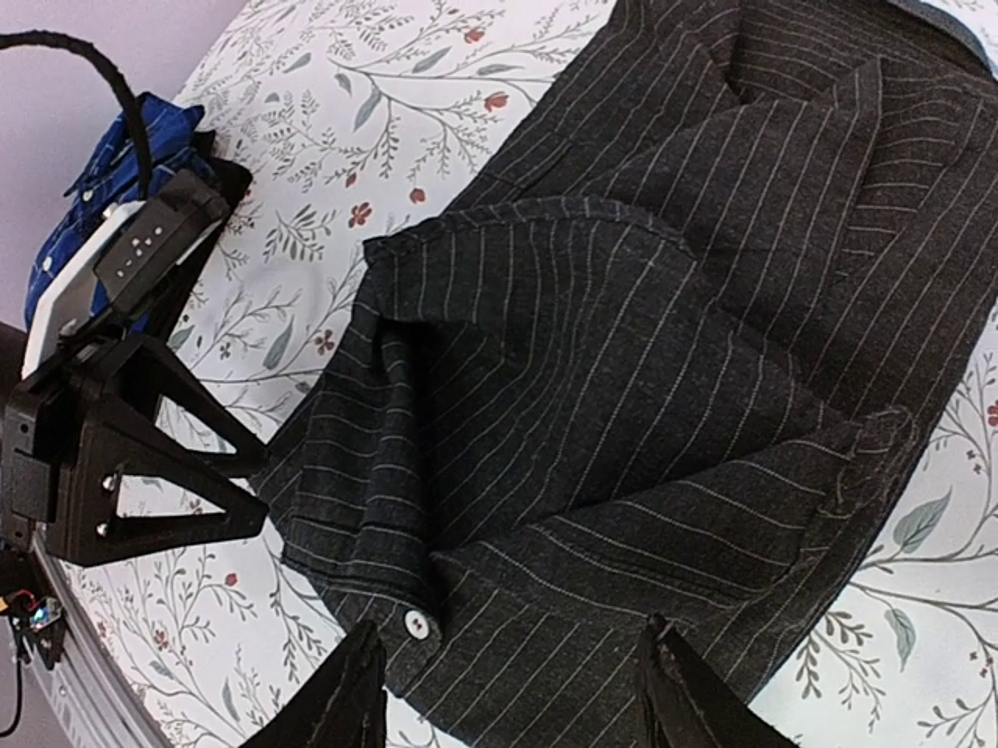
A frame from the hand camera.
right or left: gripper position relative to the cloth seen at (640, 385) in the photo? Left
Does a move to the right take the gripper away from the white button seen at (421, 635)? Yep
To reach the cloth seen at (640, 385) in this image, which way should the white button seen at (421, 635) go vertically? Up
